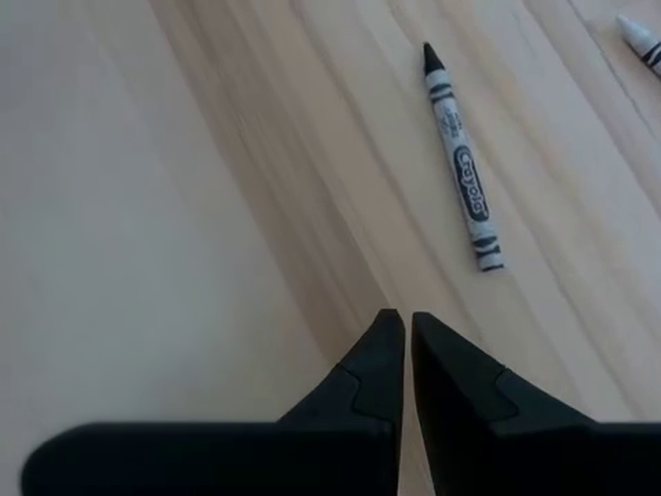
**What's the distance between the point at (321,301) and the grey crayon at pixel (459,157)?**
Around 2.8 inches.

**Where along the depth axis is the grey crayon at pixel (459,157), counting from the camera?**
Around 6.4 inches.

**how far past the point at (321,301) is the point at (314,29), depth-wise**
The point at (314,29) is 0.9 inches farther back.

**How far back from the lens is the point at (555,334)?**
Roughly 6.1 inches.

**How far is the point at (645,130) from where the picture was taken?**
Somewhere near 7.0 inches.

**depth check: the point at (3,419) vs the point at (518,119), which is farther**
Probably the point at (518,119).

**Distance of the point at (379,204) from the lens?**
Close to 6.3 inches.

